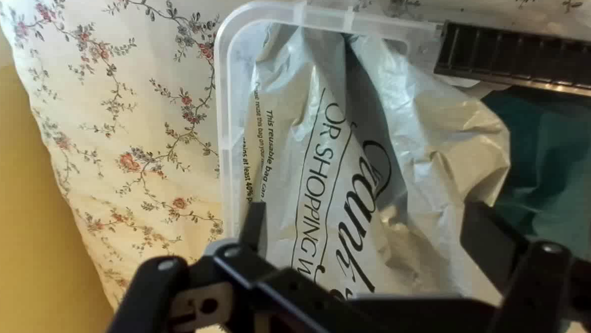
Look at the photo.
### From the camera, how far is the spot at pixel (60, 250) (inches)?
The depth is 33.0 in.

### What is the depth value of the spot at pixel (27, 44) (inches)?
Estimated at 20.1 in.

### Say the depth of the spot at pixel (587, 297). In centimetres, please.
About 11.1 cm from the camera.

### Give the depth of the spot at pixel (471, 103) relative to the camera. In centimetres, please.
I'd estimate 19.6 cm.

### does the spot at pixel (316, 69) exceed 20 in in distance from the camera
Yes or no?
no

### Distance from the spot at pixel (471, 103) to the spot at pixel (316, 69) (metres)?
~0.100 m

